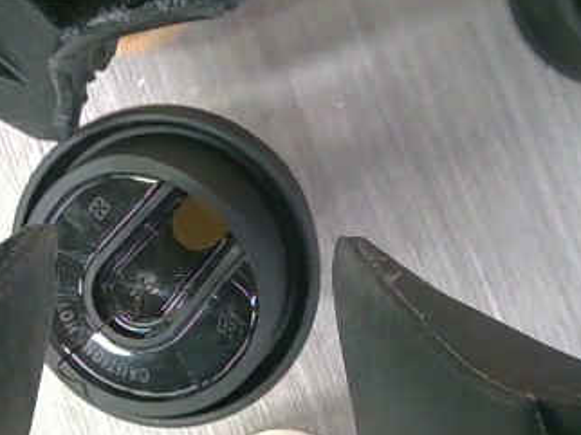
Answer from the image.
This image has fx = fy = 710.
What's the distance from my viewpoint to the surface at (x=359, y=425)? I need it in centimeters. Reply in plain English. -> The camera sees the surface at (x=359, y=425) at a depth of 12.9 centimeters.
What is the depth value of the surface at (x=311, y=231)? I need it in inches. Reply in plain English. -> Along the camera's viewing axis, the surface at (x=311, y=231) is 7.3 inches out.
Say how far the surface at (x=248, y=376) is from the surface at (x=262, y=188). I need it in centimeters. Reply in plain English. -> In the real scene, the surface at (x=248, y=376) and the surface at (x=262, y=188) are separated by 4.8 centimeters, point to point.
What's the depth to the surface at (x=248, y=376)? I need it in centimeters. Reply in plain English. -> The camera is separated from the surface at (x=248, y=376) by 18.4 centimeters.
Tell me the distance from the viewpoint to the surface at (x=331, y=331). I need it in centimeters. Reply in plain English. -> The surface at (x=331, y=331) is at a depth of 30.5 centimeters.
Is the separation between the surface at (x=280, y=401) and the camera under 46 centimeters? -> yes
